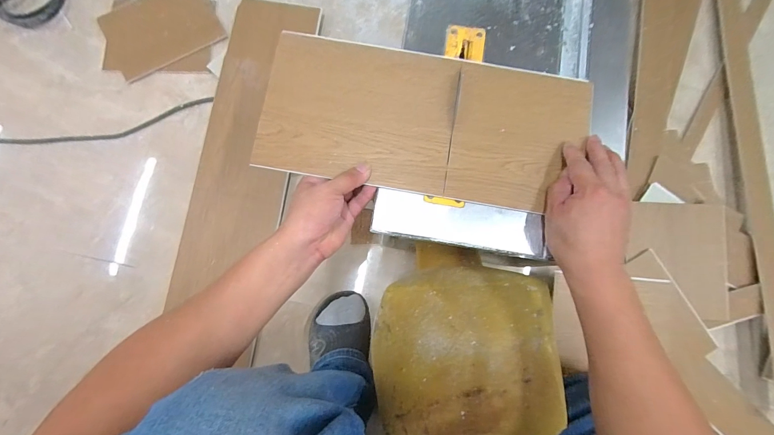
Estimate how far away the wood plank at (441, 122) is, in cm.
41.5
